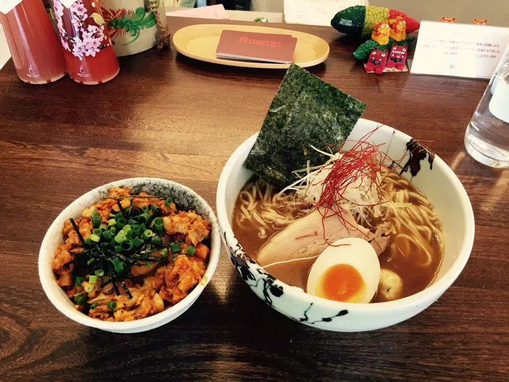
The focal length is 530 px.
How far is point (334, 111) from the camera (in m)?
0.431
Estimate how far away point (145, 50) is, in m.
0.701
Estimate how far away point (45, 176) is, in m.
0.514
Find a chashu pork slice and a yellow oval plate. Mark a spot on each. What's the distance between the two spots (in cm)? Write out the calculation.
Chashu pork slice: pixel (309, 237), depth ≈ 41.3 cm
Yellow oval plate: pixel (212, 33), depth ≈ 73.8 cm
Difference across the image ≈ 27.5 cm
Depth difference = 73.8 - 41.3 = 32.5 cm
Distance = sqrt(difference across the image^2 + depth difference^2) = sqrt(27.5^2 + 32.5^2) = 42.6 cm
